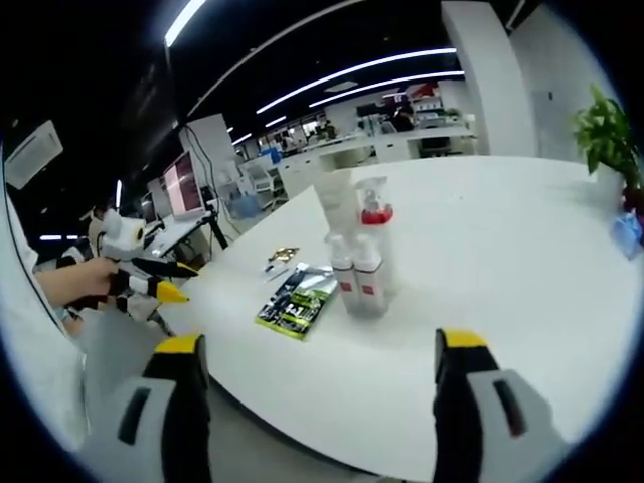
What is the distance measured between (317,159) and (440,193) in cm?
235.0

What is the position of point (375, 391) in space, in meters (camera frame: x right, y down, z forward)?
(0.059, 0.160, 0.175)

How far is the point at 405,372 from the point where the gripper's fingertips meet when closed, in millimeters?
132

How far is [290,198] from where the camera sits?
322.0cm

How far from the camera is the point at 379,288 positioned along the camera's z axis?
0.245 meters

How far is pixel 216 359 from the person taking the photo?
0.884 ft

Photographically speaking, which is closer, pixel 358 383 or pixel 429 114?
pixel 358 383

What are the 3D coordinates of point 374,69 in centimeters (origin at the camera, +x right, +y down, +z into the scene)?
(139.7, -434.5, 394.5)

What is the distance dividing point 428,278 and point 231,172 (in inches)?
177.46

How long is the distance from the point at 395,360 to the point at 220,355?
0.262m

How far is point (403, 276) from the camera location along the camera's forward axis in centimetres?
31.9

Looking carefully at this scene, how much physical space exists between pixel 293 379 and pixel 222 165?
16.382 feet

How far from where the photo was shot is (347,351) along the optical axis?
234 millimetres

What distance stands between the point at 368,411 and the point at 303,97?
19.685 ft

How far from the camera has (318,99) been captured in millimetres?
4748

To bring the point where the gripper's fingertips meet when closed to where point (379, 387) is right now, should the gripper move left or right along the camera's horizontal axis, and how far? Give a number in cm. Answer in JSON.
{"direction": "right", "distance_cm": 5.2}

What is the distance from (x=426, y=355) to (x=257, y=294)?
12.77 inches

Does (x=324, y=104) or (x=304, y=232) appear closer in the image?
(x=304, y=232)

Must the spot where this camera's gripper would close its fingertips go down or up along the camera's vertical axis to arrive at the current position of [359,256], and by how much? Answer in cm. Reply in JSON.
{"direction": "up", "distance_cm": 3.7}

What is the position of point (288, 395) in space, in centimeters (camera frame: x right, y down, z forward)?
(-3.7, 18.4, 19.7)

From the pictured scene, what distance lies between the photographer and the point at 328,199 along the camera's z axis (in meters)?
0.272

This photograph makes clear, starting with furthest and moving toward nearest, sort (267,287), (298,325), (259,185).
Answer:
(259,185) > (267,287) > (298,325)

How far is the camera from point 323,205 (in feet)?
0.928

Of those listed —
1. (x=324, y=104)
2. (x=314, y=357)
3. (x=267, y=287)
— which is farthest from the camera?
(x=324, y=104)

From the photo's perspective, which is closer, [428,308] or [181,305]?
[428,308]

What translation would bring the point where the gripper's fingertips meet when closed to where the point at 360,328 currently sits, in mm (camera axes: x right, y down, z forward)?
(43, 62, 132)

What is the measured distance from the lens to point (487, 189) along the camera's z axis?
1.524ft
